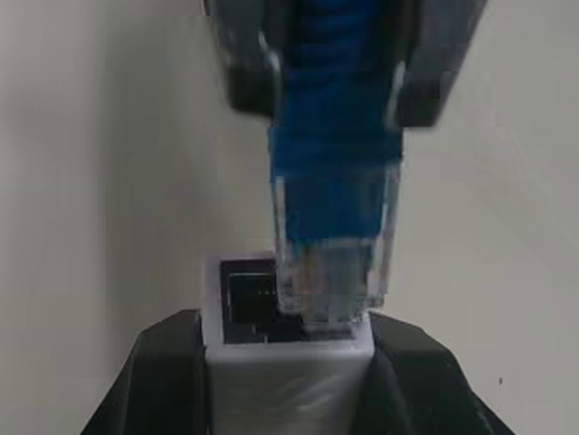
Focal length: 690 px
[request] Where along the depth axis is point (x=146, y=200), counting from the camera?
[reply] 13.0 centimeters
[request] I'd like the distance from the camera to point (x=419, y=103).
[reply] 5.7 centimeters
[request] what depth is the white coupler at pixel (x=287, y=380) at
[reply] 8.0 centimeters
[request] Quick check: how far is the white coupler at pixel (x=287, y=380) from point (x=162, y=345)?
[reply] 1.5 centimeters
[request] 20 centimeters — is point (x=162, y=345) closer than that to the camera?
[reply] Yes
